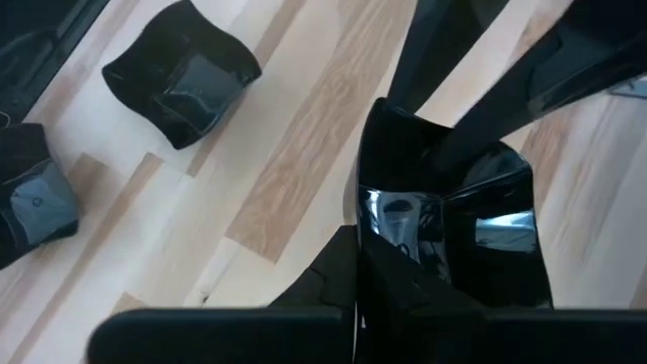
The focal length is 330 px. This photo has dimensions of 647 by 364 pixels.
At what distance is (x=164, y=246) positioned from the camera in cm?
25.5

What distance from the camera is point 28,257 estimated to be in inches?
9.87

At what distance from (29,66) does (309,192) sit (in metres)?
0.247

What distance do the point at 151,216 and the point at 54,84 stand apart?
13.6 cm

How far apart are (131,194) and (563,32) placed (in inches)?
10.99

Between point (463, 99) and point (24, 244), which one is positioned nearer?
point (24, 244)

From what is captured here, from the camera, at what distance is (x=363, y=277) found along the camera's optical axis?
0.286 feet

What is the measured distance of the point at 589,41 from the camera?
84 millimetres

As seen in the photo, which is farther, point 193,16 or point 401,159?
point 193,16

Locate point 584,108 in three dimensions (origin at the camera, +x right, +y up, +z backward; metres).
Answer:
(0.224, 0.063, -0.279)

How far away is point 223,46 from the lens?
0.822 feet

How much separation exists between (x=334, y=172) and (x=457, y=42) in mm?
152

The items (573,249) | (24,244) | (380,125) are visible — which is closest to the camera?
(380,125)

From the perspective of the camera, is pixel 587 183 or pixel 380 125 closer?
pixel 380 125

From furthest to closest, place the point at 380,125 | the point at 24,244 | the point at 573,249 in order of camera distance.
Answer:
the point at 573,249 → the point at 24,244 → the point at 380,125

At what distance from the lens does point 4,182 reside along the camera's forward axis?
0.234 m

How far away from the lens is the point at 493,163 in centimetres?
12.5

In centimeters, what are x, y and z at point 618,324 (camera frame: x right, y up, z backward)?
(3.2, -1.5, -3.5)

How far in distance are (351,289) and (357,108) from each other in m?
0.225

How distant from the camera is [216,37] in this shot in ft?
0.816

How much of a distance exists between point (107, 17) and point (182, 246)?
7.96 inches

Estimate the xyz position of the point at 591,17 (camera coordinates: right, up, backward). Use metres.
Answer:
(0.067, 0.041, -0.082)

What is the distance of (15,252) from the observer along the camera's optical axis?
225mm
